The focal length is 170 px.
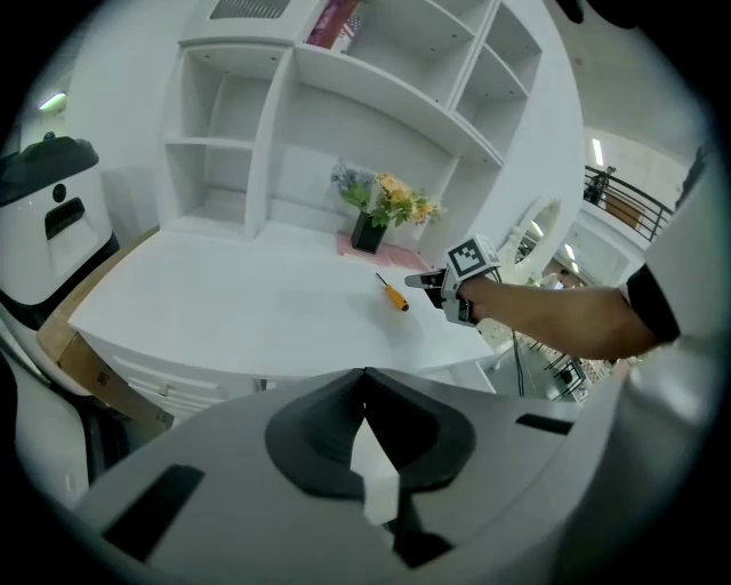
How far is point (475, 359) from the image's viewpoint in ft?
1.313

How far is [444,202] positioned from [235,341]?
34.54 inches

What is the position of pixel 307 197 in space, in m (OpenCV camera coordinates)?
(-0.218, -0.357, 0.609)

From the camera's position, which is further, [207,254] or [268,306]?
[207,254]

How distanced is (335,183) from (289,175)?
175mm

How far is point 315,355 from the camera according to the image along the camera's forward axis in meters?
0.258

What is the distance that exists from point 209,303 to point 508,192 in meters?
1.368

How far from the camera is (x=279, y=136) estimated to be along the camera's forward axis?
17.29 inches

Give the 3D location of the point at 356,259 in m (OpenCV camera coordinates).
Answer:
(-0.023, -0.097, 0.577)

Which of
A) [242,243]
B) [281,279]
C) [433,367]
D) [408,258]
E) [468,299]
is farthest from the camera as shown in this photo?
[408,258]

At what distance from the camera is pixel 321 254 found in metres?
0.526

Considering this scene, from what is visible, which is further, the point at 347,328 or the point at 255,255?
the point at 255,255

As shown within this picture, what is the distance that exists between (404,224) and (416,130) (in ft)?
1.332

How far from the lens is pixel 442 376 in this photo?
481 millimetres

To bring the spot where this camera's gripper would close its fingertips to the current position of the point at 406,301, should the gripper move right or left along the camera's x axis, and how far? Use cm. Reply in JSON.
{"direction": "right", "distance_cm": 10.2}

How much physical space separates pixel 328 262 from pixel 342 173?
314mm

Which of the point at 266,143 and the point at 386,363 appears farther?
the point at 266,143

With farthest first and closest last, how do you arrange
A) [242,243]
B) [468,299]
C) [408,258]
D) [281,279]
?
[408,258] → [242,243] → [281,279] → [468,299]

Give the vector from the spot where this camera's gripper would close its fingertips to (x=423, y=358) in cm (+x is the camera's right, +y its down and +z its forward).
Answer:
(11.6, 9.3, 22.5)

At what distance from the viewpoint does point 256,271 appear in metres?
0.354

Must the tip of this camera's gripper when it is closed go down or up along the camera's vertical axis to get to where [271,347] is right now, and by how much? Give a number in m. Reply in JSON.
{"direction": "down", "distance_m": 0.038}

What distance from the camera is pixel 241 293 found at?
0.292m

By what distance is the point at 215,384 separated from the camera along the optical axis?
0.698 ft

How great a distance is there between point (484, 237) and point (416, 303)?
0.272 meters

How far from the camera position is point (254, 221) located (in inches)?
16.93

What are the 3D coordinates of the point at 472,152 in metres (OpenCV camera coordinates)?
(0.396, -0.497, 0.470)

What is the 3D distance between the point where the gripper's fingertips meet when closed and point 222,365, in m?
0.221
